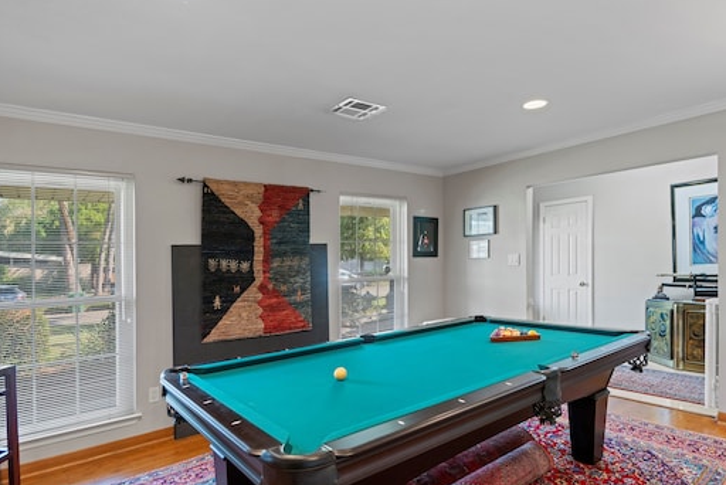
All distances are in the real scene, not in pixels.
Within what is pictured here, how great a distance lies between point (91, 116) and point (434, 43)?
2.43 metres

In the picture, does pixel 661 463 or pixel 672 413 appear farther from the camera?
pixel 672 413

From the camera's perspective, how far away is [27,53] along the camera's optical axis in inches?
81.3

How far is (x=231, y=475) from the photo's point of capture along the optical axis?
186 cm

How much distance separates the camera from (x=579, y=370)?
79.1 inches

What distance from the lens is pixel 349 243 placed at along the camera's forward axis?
4.40 meters

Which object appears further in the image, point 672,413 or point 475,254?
point 475,254

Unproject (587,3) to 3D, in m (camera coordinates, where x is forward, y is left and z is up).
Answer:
(1.69, -0.91, 0.97)

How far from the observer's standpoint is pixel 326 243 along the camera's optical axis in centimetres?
417

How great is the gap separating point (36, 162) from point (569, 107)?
361 cm

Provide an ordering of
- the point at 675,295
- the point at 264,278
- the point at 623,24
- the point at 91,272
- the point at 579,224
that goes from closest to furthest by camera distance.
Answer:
1. the point at 623,24
2. the point at 91,272
3. the point at 264,278
4. the point at 675,295
5. the point at 579,224

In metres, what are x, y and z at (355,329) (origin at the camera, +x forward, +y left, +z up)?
(4.43, 0.08, -0.90)

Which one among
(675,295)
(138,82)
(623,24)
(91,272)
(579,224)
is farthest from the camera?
(579,224)

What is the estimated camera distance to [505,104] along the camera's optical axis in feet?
9.39

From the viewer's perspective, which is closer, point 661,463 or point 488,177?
point 661,463

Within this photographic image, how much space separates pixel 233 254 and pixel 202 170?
2.38 ft

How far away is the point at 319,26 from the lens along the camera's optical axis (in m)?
1.86

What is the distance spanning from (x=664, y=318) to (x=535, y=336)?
286 cm

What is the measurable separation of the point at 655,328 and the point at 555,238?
157 cm

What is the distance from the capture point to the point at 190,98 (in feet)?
8.84

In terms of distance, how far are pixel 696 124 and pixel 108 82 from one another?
13.0ft

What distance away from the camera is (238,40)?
6.49 ft

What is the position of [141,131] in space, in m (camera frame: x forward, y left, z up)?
(3.22, 1.66, 0.84)
